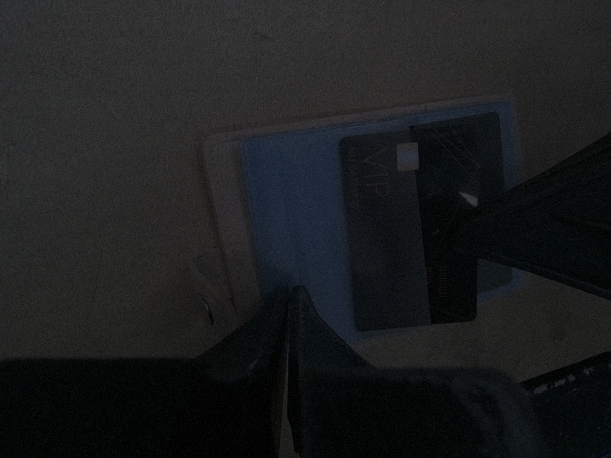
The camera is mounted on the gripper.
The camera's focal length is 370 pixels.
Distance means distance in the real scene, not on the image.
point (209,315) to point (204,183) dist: 5.1 cm.
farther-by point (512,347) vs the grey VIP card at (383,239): 4.8 cm.
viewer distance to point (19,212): 12.1 cm.
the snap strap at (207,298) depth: 14.6 cm.
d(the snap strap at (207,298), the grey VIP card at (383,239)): 7.8 cm.
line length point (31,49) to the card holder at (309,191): 10.4 cm.
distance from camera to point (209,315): 14.6 cm.
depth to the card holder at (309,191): 15.2 cm.
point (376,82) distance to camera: 16.2 cm.
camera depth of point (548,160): 20.4 cm.
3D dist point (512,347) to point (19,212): 24.1 cm.
